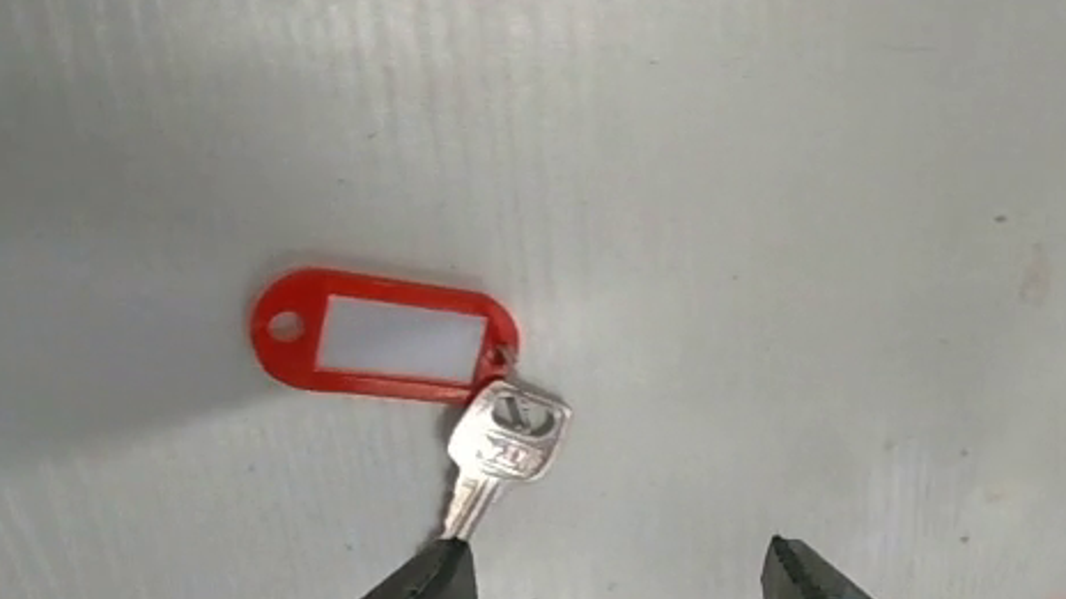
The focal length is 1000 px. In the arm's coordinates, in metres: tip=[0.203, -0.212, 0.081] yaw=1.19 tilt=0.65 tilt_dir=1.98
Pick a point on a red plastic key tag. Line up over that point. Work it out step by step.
Red plastic key tag: at (354, 333)
Where the gripper would land: (495, 427)
Error right in the image: about -0.024 m
Error up in the image: about 0.023 m
Image right, in the arm's axes = (cos(yaw), sin(yaw)) = (cos(1.19), sin(1.19)) = (0.372, 0.928)
Image up, in the arm's axes = (-sin(yaw), cos(yaw)) = (-0.928, 0.372)
Move = error right * image right + error up * image up = -0.024 * (0.372, 0.928) + 0.023 * (-0.928, 0.372) = (-0.030, -0.014) m
Goal = tip + move = (0.203, -0.212) + (-0.030, -0.014) = (0.173, -0.226) m
Distance to move = sqrt((-0.030)^2 + (-0.014)^2) = 0.033 m
Lined up before the move (within 0.02 m)? 0.033 >= 0.02, so no
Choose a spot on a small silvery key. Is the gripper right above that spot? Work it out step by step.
Small silvery key: at (511, 425)
Where the gripper would land: (495, 427)
Error right in the image: about 0.004 m
Error up in the image: about -0.001 m
Image right, in the arm's axes = (cos(yaw), sin(yaw)) = (cos(1.19), sin(1.19)) = (0.372, 0.928)
Image up, in the arm's axes = (-sin(yaw), cos(yaw)) = (-0.928, 0.372)
Move = error right * image right + error up * image up = 0.004 * (0.372, 0.928) + (-0.001) * (-0.928, 0.372) = (0.002, 0.003) m
Goal = tip + move = (0.203, -0.212) + (0.002, 0.003) = (0.205, -0.209) m
Distance to move = sqrt(0.002^2 + 0.003^2) = 0.004 m
Lined up (within 0.02 m)? 0.004 < 0.02, so yes
